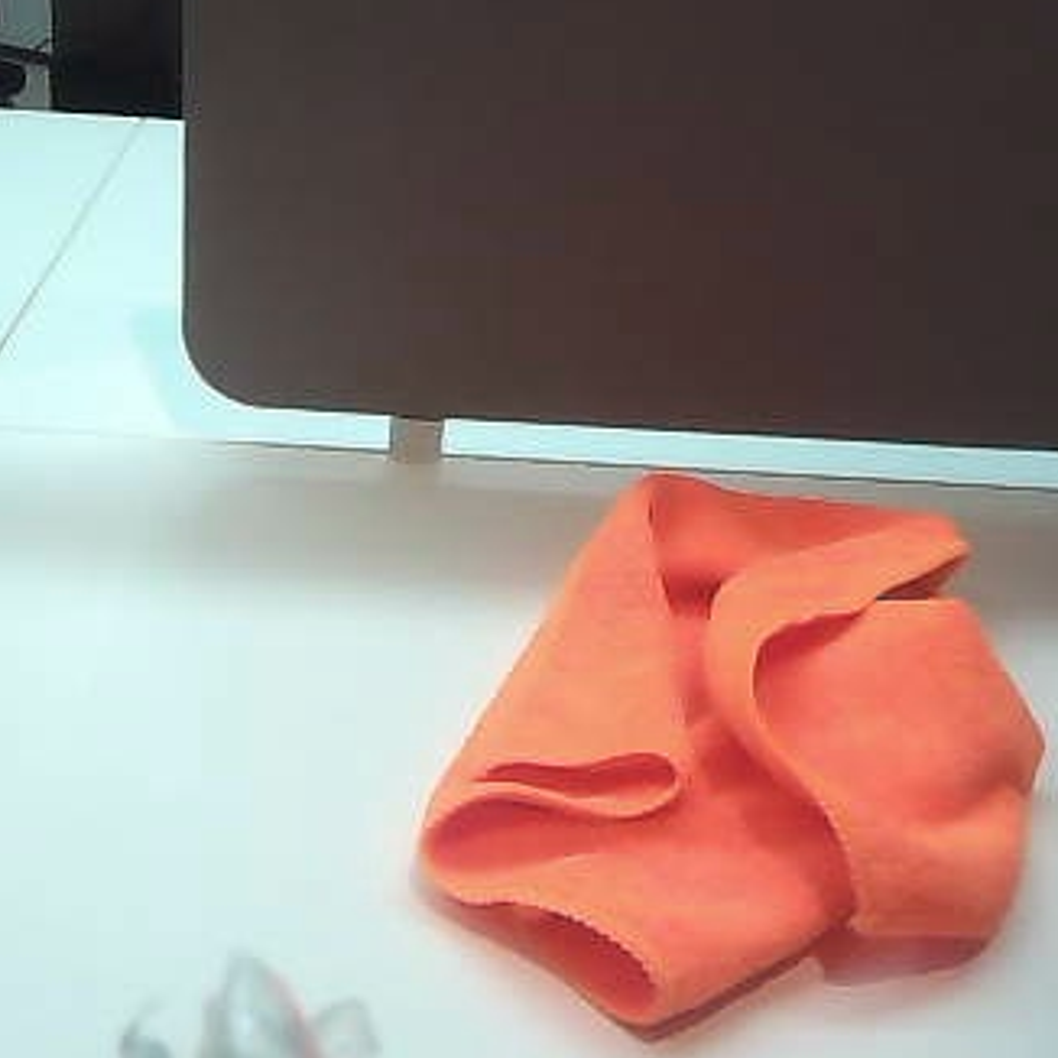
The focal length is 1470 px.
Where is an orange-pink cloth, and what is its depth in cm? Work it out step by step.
Position in the image: (728, 735)
Endpoints: (539, 623), (1006, 910)
Apparent size = sqrt((1006 - 539)^2 + (910 - 623)^2) = 548 px
Physical size ≈ 16.3 cm
Depth = focal length * physical size / apparent size = 1470 * 16.3 / 548 = 43.7 cm
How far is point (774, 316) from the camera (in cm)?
60.5
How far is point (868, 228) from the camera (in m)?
0.588
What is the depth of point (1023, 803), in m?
0.413
